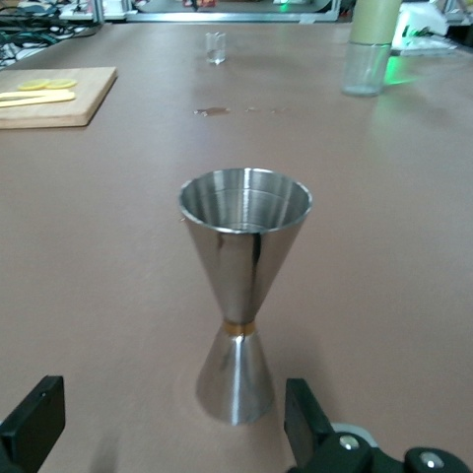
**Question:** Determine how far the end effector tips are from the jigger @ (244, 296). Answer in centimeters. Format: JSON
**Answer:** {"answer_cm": 5}

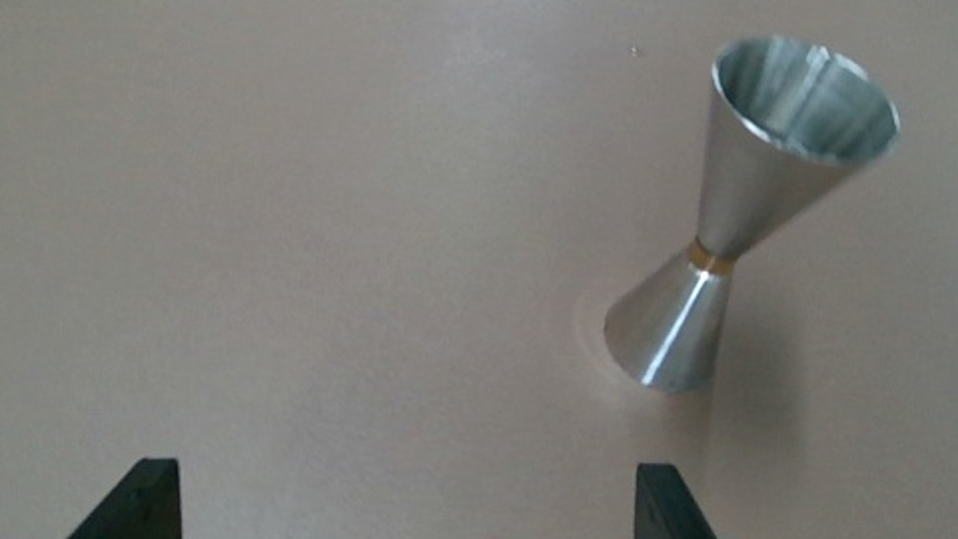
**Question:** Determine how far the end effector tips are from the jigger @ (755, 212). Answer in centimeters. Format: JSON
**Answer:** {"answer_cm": 11}

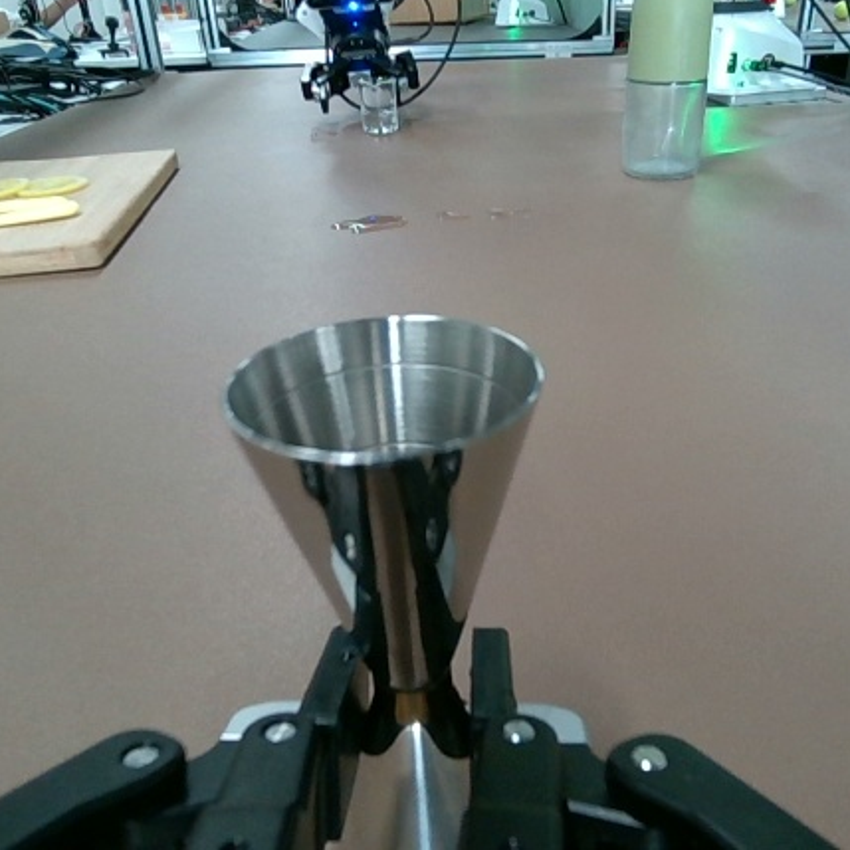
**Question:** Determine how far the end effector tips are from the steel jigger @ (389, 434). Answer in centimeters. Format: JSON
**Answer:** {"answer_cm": 6}

